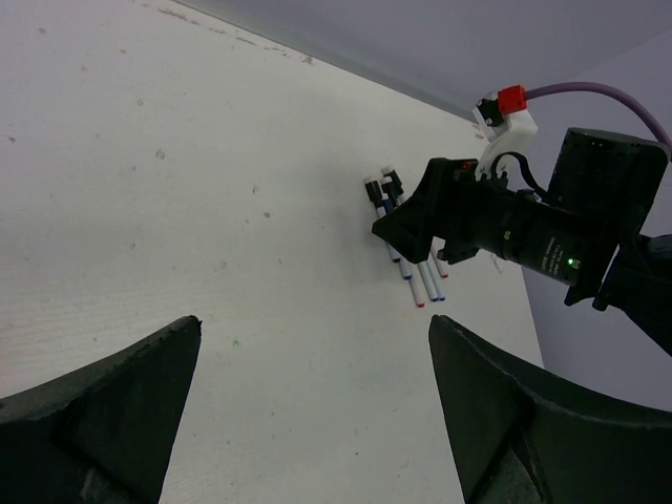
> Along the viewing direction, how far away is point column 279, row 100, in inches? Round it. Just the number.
17
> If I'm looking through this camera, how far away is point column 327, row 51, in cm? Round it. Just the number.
52
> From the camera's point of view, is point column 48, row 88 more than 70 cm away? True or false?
false
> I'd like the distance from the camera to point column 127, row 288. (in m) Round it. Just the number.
0.30
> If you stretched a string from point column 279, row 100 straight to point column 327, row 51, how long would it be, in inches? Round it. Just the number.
5
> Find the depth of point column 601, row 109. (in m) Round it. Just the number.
0.69
